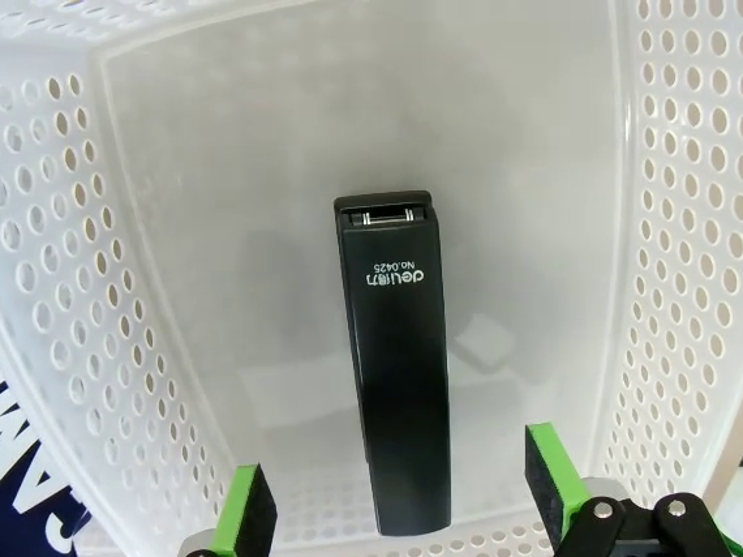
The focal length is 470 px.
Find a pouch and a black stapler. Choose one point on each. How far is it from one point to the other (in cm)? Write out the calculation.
Pouch: pixel (4, 483), depth ≈ 14.3 cm
Black stapler: pixel (395, 380), depth ≈ 13.9 cm
Gap across the image ≈ 17.0 cm
Depth gap = 14.3 - 13.9 = 0.4 cm
Total distance = √(gap across the image² + depth gap²) = √(17.0² + 0.4²) = 17.0 cm
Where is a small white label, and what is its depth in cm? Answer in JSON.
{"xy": [488, 341], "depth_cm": 19.0}
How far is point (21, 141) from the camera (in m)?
0.094
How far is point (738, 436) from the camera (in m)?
0.252
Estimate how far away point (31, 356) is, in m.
0.100
